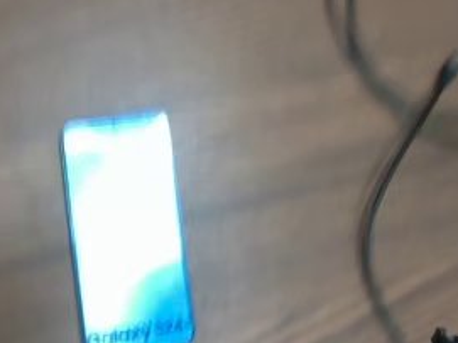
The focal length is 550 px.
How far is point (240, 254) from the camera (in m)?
0.398
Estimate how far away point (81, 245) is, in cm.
37.2
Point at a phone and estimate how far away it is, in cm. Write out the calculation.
Pixel: (132, 286)
Edge pixels: (71, 242), (181, 228)
Size in pixels = sqrt((181 - 71)^2 + (242 - 228)^2) = 111 px
True size ≈ 7.6 cm
Distance from the camera = focal length * true size / size in pixels = 550 * 7.6 / 111 = 37.7 cm
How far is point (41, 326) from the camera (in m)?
0.365
